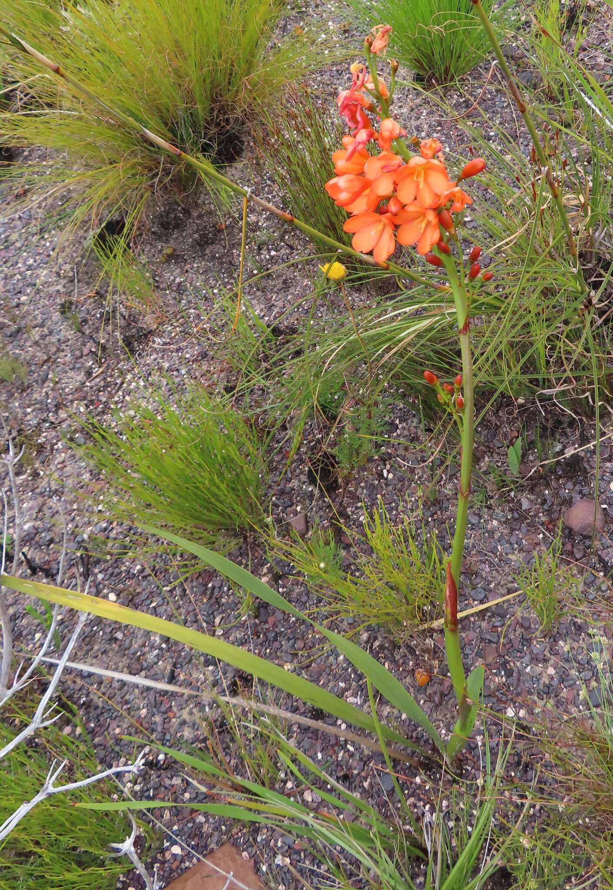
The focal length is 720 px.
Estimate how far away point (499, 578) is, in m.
0.638
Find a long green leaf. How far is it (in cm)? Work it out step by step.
Location: (337, 640)
Edge pixels: (144, 525), (443, 744)
Size in pixels = √((443 - 144)² + (744 - 525)²) = 371 px
True size ≈ 24.1 cm
Distance from the camera = focal length · true size / size in pixels = 720 · 24.1 / 371 = 46.8 cm
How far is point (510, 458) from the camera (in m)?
0.662
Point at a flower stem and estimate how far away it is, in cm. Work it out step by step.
Location: (464, 500)
Edge pixels: (460, 254), (460, 735)
Size in pixels = 735 - 254 = 481 px
True size ≈ 27.4 cm
Distance from the camera = focal length · true size / size in pixels = 720 · 27.4 / 481 = 41.0 cm
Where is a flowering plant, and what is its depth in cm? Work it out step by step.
Location: (416, 223)
Edge pixels: (373, 30), (464, 740)
Size in pixels = √((464 - 373)² + (740 - 30)²) = 716 px
True size ≈ 41.1 cm
Distance from the camera = focal length · true size / size in pixels = 720 · 41.1 / 716 = 41.3 cm
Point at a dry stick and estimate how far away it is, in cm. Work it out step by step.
Location: (234, 699)
Edge pixels: (21, 653), (420, 764)
Size in pixels = √((420 - 21)² + (764 - 653)²) = 414 px
True size ≈ 28.7 cm
Distance from the camera = focal length · true size / size in pixels = 720 · 28.7 / 414 = 49.9 cm
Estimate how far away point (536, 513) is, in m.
0.658
